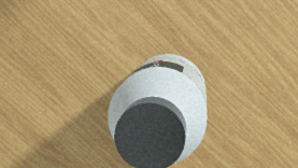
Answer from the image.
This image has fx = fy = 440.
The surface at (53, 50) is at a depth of 29.1 cm.
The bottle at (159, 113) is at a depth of 18.5 cm.
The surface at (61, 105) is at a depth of 29.6 cm.
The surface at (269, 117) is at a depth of 28.1 cm.
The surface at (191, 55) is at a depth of 28.0 cm.
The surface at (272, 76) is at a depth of 27.6 cm.
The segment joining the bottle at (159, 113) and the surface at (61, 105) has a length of 12.7 cm.
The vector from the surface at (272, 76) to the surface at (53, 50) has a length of 14.0 cm.
